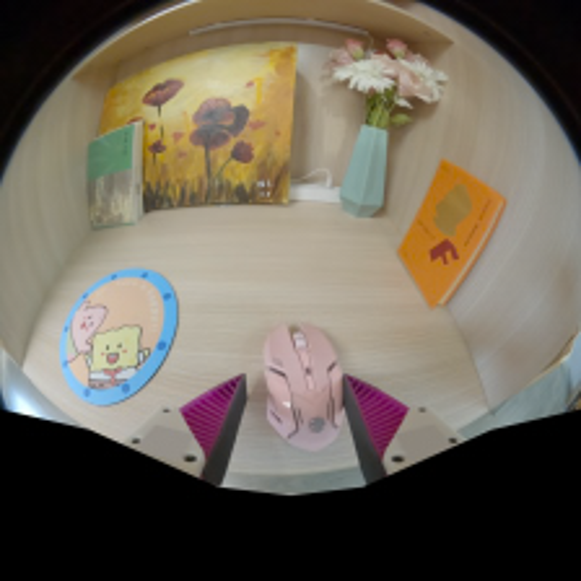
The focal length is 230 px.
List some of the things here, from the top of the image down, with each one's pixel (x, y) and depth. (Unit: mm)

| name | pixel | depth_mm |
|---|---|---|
| teal vase | [361, 190] | 393 |
| white power strip | [304, 193] | 476 |
| orange book | [457, 216] | 223 |
| pink computer mouse | [302, 367] | 172 |

